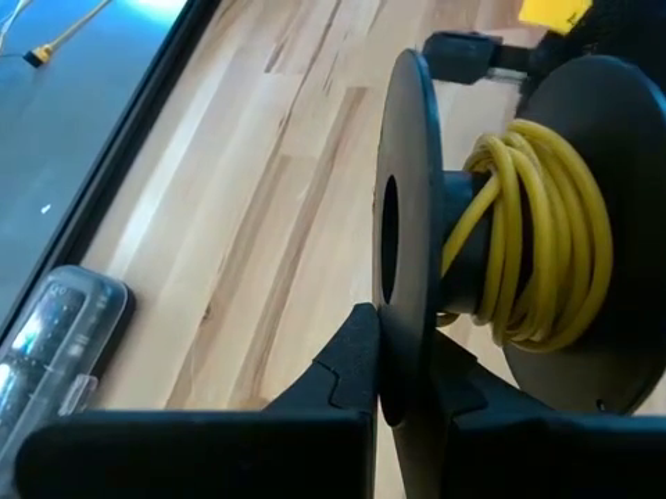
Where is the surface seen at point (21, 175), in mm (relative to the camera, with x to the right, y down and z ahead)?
(-1353, -323, 1929)

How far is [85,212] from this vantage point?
0.38 meters

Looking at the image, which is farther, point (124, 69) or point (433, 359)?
point (124, 69)

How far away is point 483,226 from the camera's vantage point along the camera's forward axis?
9.1cm

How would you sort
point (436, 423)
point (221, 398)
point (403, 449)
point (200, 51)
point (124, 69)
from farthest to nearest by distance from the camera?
1. point (124, 69)
2. point (200, 51)
3. point (221, 398)
4. point (403, 449)
5. point (436, 423)

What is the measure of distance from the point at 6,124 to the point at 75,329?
96.24 inches

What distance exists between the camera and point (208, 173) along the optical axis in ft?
1.22

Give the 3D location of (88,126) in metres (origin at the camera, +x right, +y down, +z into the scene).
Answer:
(-1.061, -0.532, 1.931)

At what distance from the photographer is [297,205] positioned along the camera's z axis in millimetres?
328

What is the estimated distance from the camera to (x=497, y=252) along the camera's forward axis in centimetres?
8.9

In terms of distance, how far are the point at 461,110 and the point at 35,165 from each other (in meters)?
2.14

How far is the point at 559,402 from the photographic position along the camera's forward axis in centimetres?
9.6

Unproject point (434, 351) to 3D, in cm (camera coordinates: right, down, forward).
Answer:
(1.8, 1.8, 7.8)

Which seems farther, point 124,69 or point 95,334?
point 124,69

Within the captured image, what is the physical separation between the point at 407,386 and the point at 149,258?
1.041ft

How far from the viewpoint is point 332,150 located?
1.119 ft

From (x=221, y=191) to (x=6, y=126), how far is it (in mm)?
2408

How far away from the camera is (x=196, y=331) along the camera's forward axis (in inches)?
12.14

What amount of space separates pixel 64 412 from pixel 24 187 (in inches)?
78.25

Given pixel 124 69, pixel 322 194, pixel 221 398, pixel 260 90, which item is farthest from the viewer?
pixel 124 69

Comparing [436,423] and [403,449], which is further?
[403,449]

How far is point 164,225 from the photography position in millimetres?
362
